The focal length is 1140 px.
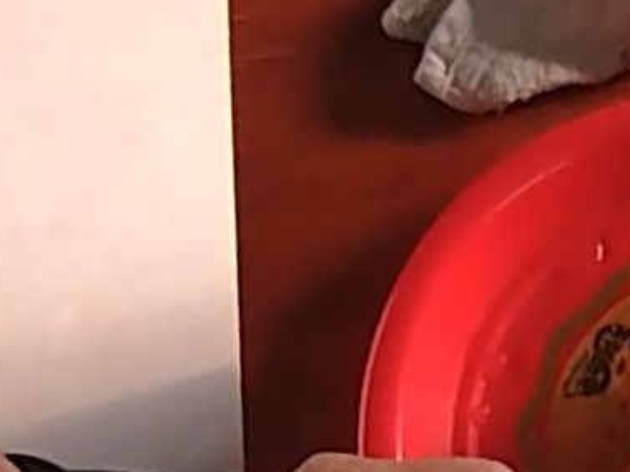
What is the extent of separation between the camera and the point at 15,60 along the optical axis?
1.138m

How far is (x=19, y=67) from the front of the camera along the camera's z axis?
1.132 m

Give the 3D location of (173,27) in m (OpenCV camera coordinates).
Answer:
(-0.136, -0.204, 1.131)

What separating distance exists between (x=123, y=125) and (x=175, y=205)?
97 millimetres

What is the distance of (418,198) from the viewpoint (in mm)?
439

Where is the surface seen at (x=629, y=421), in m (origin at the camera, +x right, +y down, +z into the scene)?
(0.110, 0.065, 0.389)

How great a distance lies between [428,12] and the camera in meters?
0.458

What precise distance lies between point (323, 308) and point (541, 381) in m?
0.085

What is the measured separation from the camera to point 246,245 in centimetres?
44.5

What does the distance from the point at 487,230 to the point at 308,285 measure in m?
0.071

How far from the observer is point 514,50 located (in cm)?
45.3

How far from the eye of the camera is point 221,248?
104.8 cm

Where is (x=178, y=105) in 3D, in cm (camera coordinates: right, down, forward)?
(-12.7, -12.3, 109.4)

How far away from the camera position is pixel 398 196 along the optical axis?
1.447ft

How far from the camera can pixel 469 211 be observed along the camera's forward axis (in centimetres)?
41.3

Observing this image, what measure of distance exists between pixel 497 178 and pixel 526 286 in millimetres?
41
